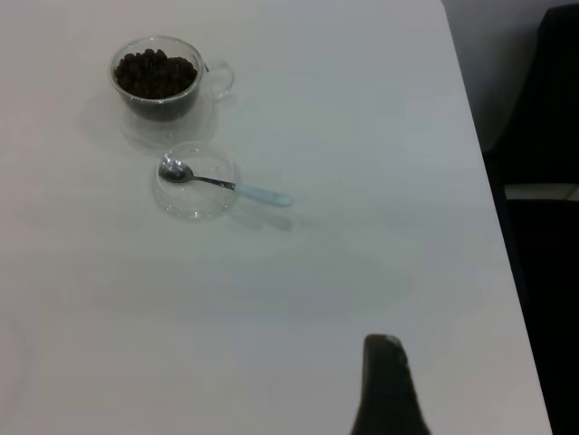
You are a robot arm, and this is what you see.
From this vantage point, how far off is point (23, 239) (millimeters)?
506 mm from the camera.
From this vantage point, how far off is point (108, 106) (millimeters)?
592 mm from the camera.
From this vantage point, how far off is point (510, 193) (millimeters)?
1088 mm from the camera.
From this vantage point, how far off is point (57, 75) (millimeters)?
609 mm from the camera.
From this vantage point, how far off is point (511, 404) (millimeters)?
459 mm from the camera.
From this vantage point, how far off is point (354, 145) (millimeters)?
586 mm from the camera.
